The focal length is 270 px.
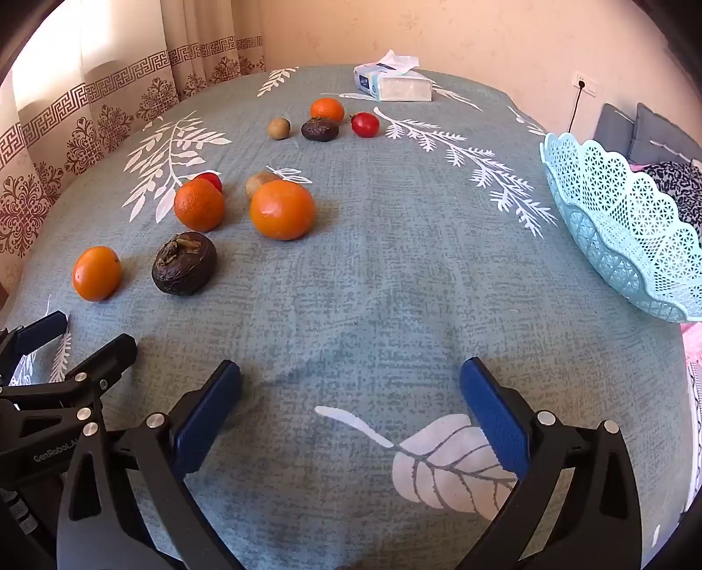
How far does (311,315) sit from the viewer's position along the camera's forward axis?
0.127 meters

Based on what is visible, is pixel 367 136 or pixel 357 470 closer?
pixel 357 470

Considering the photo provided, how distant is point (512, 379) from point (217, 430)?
125 millimetres

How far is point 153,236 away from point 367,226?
16.4 cm

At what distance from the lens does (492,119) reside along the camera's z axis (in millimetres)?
318

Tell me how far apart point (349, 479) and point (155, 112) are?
2.590ft

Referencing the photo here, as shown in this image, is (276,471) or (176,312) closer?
(276,471)

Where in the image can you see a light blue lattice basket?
(614, 224)

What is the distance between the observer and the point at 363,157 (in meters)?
0.224

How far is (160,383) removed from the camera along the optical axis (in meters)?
0.106

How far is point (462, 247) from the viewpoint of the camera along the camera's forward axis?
0.153 metres

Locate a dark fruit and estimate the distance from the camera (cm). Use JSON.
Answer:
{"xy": [184, 263], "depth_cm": 12.4}

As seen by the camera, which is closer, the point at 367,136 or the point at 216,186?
the point at 216,186

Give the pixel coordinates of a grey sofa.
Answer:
[645, 132]

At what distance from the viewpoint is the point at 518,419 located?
0.062 metres

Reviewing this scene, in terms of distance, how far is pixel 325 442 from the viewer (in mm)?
93

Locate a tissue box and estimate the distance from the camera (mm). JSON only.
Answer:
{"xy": [393, 86], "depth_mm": 317}

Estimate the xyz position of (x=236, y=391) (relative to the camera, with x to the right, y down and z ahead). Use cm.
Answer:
(-4.7, 4.4, 10.1)

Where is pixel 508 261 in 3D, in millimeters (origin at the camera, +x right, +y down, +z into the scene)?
(100, -16, 147)

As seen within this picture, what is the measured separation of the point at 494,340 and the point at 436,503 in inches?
3.09

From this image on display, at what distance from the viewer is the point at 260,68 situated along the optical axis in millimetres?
831
